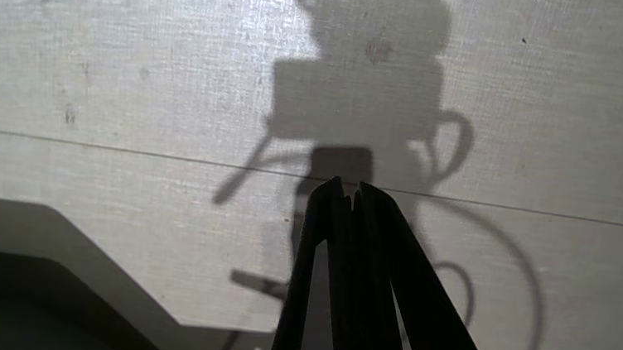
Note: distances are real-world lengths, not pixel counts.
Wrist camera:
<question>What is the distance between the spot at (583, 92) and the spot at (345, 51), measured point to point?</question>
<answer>They're about 19 cm apart.</answer>
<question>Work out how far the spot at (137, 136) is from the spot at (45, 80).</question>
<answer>About 8 cm apart.</answer>
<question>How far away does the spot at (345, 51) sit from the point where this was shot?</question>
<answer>The spot at (345, 51) sits about 41 cm away.</answer>
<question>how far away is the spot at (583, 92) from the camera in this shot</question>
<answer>42 cm, roughly.</answer>
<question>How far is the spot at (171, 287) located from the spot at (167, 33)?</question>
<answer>~22 cm</answer>
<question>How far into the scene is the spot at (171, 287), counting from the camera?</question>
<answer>Maybe 48 cm.</answer>
